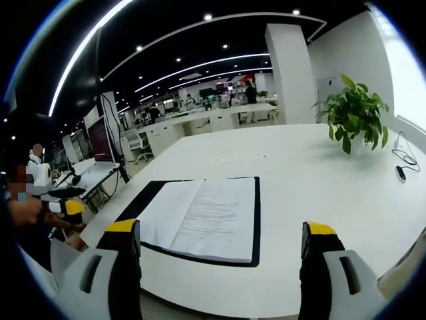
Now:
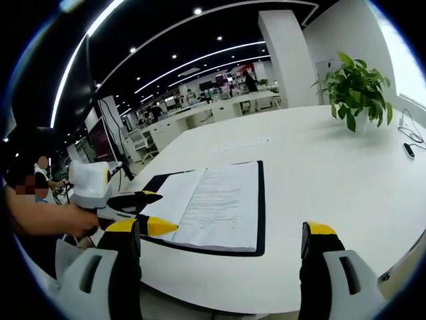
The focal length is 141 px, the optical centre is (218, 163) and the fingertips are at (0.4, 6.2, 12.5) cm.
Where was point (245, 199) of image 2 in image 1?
[242, 213]
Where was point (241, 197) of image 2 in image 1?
[238, 211]
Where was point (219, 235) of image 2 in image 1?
[217, 246]
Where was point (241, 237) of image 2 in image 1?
[238, 249]
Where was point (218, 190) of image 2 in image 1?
[216, 203]
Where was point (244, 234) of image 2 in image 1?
[240, 246]
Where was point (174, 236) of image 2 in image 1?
[172, 244]
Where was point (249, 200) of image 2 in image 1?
[245, 214]
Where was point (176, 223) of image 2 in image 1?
[174, 231]
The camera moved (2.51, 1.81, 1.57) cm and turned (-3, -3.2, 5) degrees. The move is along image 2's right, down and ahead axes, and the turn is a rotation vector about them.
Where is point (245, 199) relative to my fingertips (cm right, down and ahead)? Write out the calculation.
In image 1: (242, 213)
Lens distortion: small
Corrected for the turn = (242, 213) rotated by (3, 3.2, -5) degrees = (254, 203)
Disparity in x = 254 - 245 = 9 px, too small to triangulate
Depth by eye ≈ 32.5 cm
Right of the camera ≈ 6.4 cm
Down from the camera ≈ 8.6 cm
From the fingertips = (right, down, depth) - fingertips = (6.4, 8.6, 32.5) - (0.4, 6.2, 12.5) = (6.0, 2.4, 20.0) cm
Between the fingers? no
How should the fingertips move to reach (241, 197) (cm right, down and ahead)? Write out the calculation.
In image 1: (238, 211)
Lens distortion: small
Corrected for the turn = (238, 211) rotated by (3, 3.2, -5) degrees = (249, 201)
Disparity in x = 249 - 241 = 8 px, too small to triangulate
Depth by eye ≈ 33.2 cm
Right of the camera ≈ 5.7 cm
Down from the camera ≈ 8.4 cm
From the fingertips = (right, down, depth) - fingertips = (5.7, 8.4, 33.2) - (0.4, 6.2, 12.5) = (5.3, 2.2, 20.7) cm
Between the fingers? no
